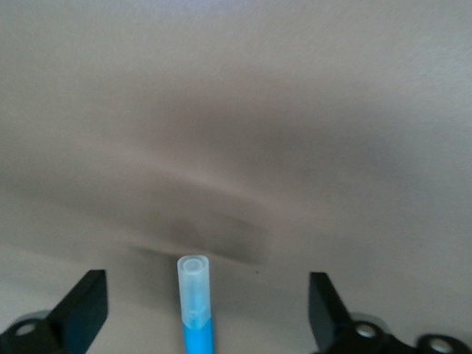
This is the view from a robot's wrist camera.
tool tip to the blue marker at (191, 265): 15 mm.
